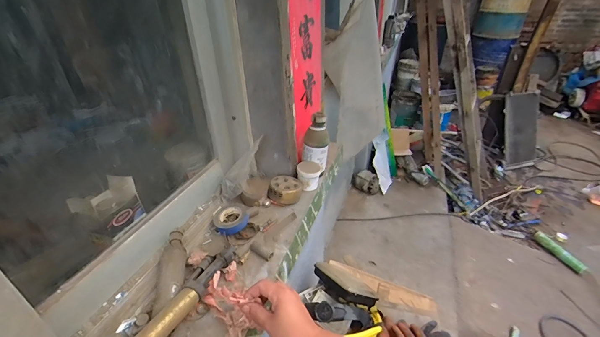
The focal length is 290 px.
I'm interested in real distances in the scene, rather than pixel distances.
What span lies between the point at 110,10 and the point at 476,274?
1938 mm

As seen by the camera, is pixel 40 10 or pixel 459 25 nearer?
pixel 40 10

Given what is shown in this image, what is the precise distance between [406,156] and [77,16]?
2287 millimetres

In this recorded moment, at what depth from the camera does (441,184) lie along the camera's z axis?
7.412 ft

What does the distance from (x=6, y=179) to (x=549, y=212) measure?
2.80m

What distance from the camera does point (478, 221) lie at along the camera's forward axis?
2020 mm

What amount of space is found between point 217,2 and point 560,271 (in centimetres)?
224.6

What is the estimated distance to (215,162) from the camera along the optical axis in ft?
2.15

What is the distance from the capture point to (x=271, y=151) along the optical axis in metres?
0.70

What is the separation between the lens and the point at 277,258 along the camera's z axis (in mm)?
545

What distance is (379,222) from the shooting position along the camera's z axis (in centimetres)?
193.0

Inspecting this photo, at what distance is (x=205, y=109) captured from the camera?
597 millimetres

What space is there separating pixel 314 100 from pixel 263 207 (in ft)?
1.06

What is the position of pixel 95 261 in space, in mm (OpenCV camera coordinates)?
(-297, 135, 423)

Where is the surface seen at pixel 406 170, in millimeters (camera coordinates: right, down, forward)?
(853, 15, 2342)

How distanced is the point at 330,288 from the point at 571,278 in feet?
5.71

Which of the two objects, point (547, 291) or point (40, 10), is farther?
point (547, 291)

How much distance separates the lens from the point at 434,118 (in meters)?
2.23

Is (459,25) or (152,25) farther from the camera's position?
(459,25)

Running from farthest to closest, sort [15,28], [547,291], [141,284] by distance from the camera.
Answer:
1. [547,291]
2. [141,284]
3. [15,28]

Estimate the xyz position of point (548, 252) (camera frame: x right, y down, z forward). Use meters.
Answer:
(1.556, 0.526, 1.827)

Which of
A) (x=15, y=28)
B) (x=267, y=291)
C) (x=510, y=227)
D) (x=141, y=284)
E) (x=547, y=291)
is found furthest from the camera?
(x=510, y=227)

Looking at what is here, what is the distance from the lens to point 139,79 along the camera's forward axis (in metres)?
0.45
